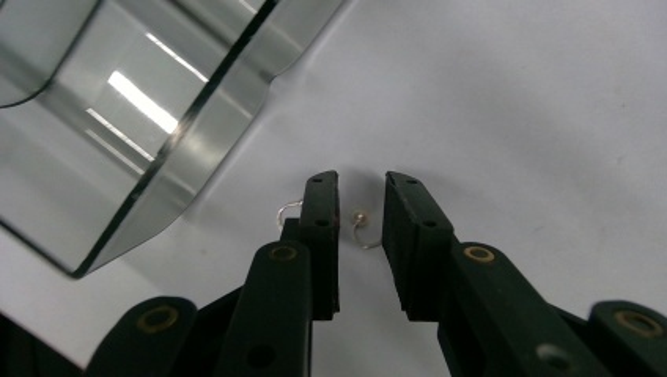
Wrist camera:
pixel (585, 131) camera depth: 11 cm.
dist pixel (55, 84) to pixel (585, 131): 17 cm.
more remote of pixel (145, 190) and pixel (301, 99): Pixel (301, 99).
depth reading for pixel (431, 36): 10 cm.
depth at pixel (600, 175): 11 cm.
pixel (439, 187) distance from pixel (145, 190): 8 cm.
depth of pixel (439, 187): 11 cm.
